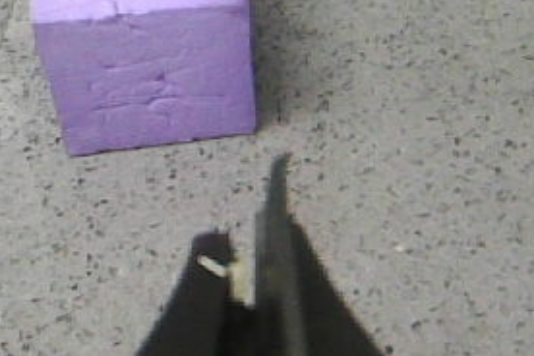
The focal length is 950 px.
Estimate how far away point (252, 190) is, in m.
0.281
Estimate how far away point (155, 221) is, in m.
0.275
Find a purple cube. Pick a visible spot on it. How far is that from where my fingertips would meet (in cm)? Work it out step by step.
Where the fingertips would meet: pixel (258, 302), depth ≈ 11.7 cm
Purple cube: pixel (138, 4), depth ≈ 25.3 cm
Ahead = object depth - fingertip depth = 25.3 - 11.7 = 13.6 cm
Right of the fingertips ≈ -2.8 cm
Down from the fingertips ≈ -4.2 cm
Total distance = √(ahead² + right² + down²) = √(13.6² + (-2.8)² + (-4.2)²) = 14.5 cm
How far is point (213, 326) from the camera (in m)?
0.089
